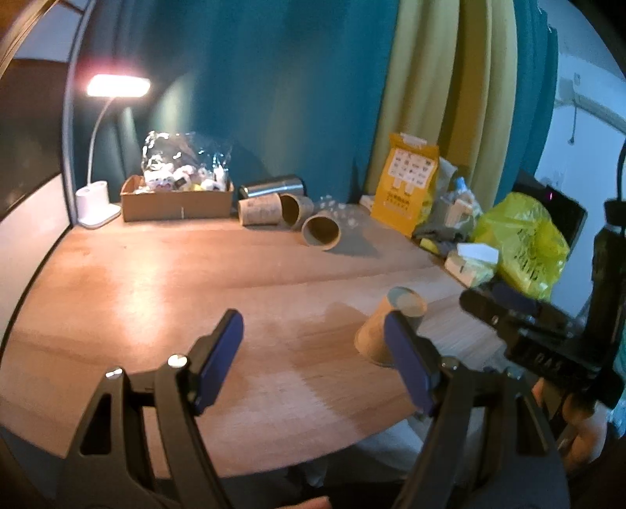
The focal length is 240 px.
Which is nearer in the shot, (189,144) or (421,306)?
(421,306)

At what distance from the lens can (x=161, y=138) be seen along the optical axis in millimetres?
436

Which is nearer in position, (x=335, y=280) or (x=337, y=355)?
(x=337, y=355)

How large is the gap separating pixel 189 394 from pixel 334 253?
0.45 metres

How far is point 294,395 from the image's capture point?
22.6 centimetres

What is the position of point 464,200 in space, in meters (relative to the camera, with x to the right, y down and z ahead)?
(0.446, -0.158, 0.588)

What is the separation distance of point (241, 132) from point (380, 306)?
1.779ft

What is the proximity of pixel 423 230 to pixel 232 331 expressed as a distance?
2.029 feet

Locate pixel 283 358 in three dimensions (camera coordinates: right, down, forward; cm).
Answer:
(-3.3, 12.3, 26.5)

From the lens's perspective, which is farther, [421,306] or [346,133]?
[346,133]

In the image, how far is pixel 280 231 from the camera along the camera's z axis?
1.751 feet

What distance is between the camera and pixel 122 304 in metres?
0.26

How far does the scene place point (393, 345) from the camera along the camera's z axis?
10.5 centimetres

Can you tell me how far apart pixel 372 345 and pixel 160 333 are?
10.50 inches

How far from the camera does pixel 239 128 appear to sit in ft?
1.78

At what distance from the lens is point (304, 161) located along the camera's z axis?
667 mm

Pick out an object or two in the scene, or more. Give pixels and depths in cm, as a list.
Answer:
- cup [374, 336]: 27.5 cm

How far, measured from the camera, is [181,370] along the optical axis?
67 millimetres
